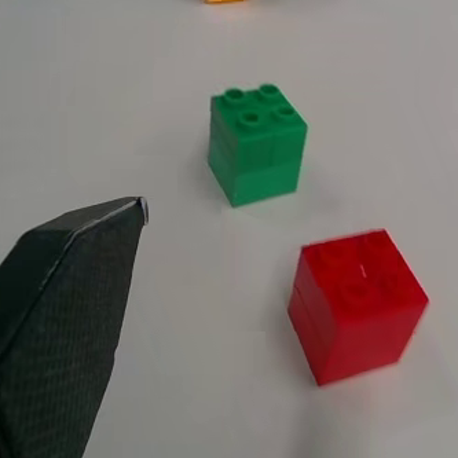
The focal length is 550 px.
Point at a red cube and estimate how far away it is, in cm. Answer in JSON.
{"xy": [358, 306], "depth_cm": 16.3}
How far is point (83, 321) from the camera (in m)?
0.07
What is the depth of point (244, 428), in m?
0.17
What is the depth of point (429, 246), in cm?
23.4
